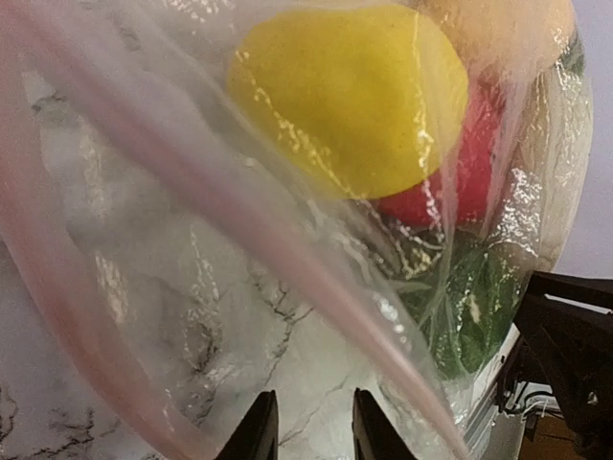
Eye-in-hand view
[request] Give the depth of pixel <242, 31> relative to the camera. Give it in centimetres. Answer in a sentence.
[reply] Pixel <242, 31> lies at roughly 11.9 cm from the camera.
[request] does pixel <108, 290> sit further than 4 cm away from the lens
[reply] Yes
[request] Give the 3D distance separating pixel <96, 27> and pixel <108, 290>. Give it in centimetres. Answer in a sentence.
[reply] The distance separating pixel <96, 27> and pixel <108, 290> is roughly 9.1 cm.
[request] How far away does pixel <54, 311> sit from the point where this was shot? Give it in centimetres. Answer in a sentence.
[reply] Seen from the camera, pixel <54, 311> lies at a depth of 7.4 cm.
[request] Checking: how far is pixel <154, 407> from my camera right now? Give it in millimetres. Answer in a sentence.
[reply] From the lens, pixel <154, 407> is about 93 mm away.
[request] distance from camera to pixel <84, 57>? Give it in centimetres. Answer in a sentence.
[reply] Pixel <84, 57> appears at a camera distance of 7.8 cm.
